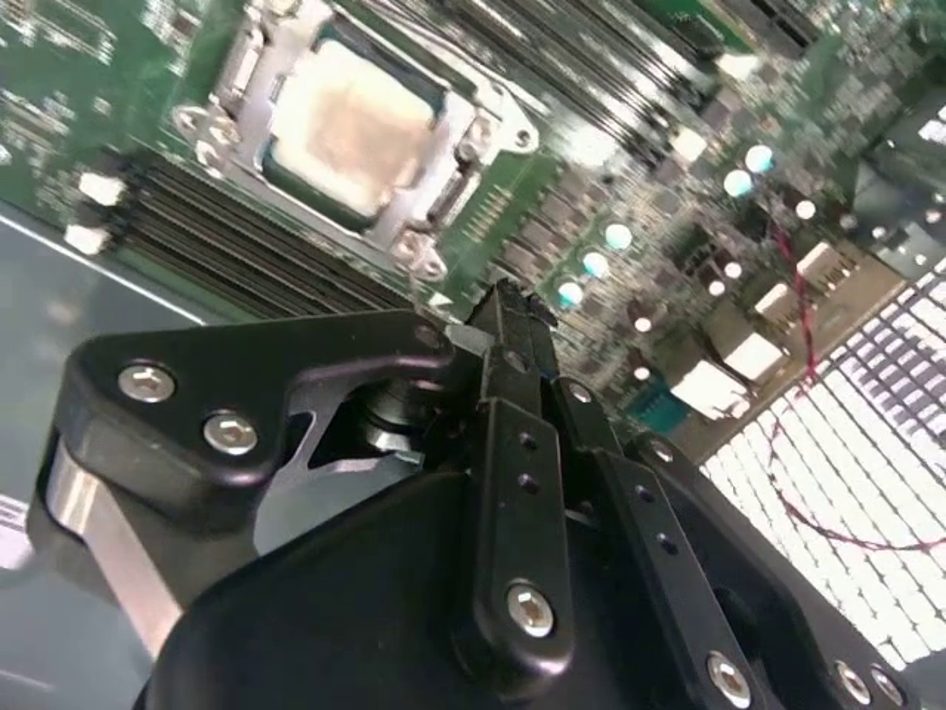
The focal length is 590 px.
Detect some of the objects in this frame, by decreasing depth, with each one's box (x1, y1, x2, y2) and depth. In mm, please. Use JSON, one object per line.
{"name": "green circuit board", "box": [0, 0, 946, 414], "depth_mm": 207}
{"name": "metal mesh grille", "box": [704, 260, 946, 667], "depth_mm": 163}

